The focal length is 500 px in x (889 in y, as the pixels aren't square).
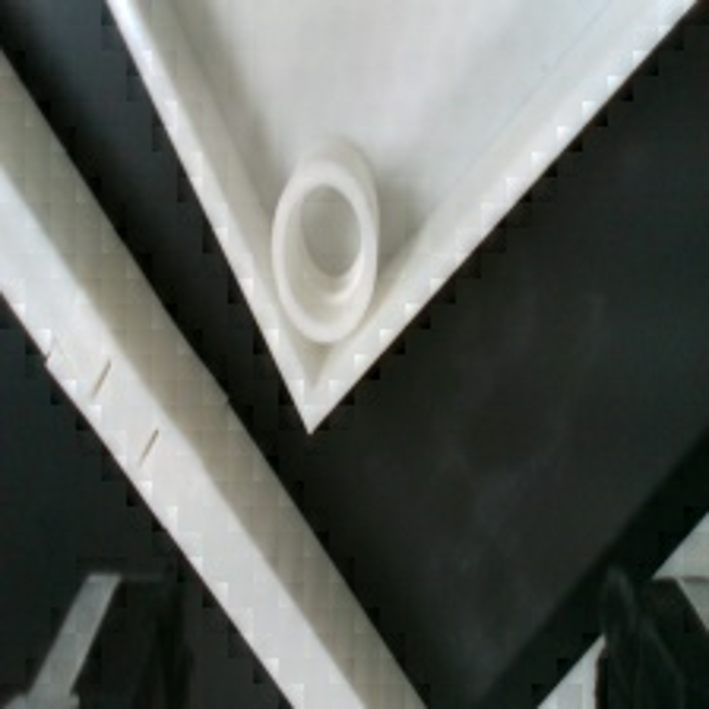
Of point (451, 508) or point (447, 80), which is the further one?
point (451, 508)

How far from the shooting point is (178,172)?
0.178 metres

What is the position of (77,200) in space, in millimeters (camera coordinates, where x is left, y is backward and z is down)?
(98, -174, -29)

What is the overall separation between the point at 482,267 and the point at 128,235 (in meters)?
0.129

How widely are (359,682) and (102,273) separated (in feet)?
0.408

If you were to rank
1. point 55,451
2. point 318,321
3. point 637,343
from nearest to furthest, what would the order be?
point 318,321, point 637,343, point 55,451

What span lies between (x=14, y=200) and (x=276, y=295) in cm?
8.2

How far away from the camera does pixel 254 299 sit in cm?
15.6

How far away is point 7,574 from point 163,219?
0.404ft

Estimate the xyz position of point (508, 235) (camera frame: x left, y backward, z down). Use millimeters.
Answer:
(-52, -176, -22)

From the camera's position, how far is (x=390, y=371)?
18.9 cm

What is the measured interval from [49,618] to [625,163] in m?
0.256

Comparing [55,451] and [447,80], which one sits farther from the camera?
[55,451]

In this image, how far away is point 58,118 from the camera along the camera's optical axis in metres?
0.175

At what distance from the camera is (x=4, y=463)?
0.207m

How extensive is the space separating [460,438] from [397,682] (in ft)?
0.213

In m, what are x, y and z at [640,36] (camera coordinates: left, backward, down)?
(-0.075, -0.134, -0.047)

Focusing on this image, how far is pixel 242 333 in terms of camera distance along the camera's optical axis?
190mm

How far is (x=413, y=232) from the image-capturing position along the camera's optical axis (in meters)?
0.175

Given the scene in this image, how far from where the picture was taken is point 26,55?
0.561ft

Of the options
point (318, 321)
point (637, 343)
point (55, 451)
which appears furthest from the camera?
point (55, 451)

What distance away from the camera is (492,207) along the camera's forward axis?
145 millimetres

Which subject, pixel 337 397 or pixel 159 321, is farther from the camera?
pixel 159 321
